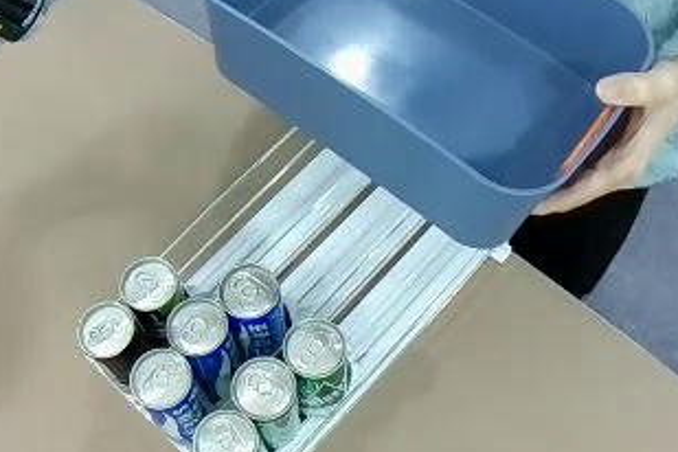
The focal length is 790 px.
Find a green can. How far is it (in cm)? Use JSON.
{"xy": [317, 354], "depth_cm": 63.0}
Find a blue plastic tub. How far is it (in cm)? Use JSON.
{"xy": [396, 25], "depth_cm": 63.9}
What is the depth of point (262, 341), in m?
0.68
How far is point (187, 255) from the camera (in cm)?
83.5
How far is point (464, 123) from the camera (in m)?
0.59
